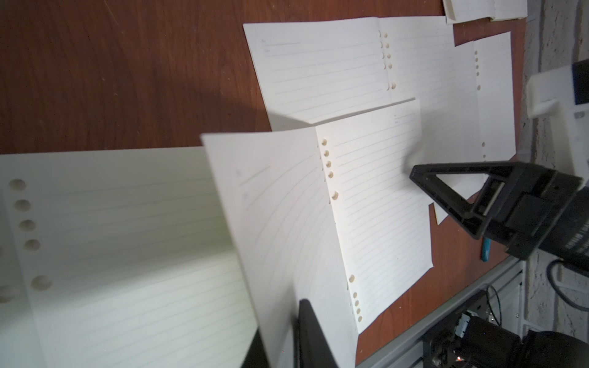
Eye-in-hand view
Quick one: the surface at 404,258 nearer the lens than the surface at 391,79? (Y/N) N
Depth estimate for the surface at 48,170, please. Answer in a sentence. It's about 107 mm away.
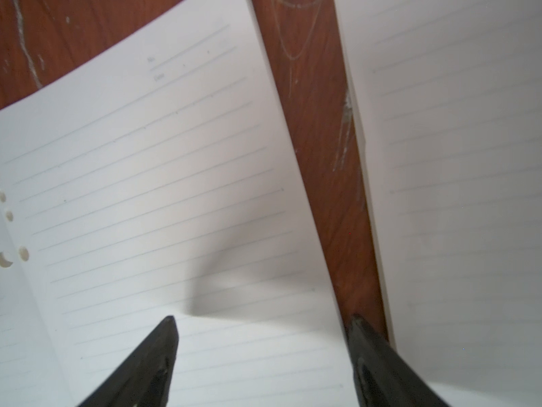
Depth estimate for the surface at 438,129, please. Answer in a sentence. It's about 79 mm away.
